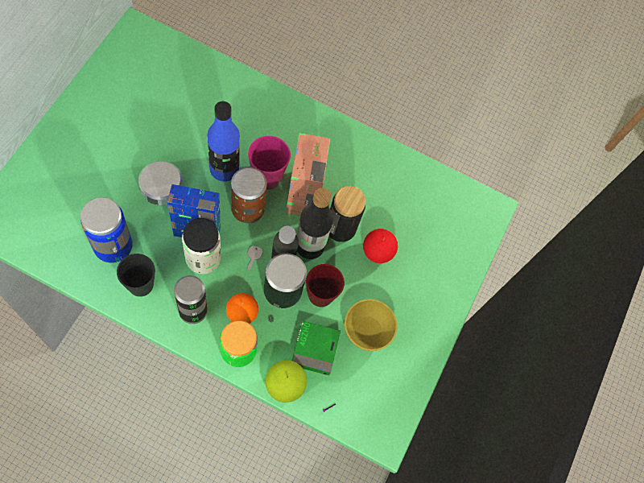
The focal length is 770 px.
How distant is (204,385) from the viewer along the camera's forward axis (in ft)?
7.592

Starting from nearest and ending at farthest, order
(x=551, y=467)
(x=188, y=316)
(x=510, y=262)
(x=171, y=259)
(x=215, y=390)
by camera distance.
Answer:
(x=551, y=467) → (x=188, y=316) → (x=171, y=259) → (x=215, y=390) → (x=510, y=262)

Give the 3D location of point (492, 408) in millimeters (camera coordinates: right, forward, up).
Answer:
(318, 1434, -312)

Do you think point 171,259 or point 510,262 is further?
point 510,262

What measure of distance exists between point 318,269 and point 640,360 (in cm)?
152.3

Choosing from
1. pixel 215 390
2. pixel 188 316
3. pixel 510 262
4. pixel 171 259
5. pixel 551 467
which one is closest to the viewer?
pixel 551 467

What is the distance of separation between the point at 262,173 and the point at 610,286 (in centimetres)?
65.0

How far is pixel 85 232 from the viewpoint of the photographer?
1344 millimetres

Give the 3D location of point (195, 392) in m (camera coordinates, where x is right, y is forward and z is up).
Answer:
(-0.381, 2.304, -0.453)

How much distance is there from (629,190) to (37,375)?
175.3cm

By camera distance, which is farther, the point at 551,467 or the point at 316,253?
the point at 316,253

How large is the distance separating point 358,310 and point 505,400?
0.314 metres

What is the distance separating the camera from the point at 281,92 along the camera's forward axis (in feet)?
5.387

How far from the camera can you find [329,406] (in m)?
1.403

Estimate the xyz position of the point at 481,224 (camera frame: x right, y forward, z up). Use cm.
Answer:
(32.9, 157.7, 3.6)

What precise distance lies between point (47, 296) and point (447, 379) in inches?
43.42

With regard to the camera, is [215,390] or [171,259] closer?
[171,259]

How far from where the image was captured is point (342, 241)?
1.519 metres

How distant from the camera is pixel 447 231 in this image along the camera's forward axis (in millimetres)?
1563

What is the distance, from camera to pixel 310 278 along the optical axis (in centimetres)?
143.7

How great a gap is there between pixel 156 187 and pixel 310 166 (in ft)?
1.035

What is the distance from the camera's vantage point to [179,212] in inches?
54.52

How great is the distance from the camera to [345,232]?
1476 millimetres
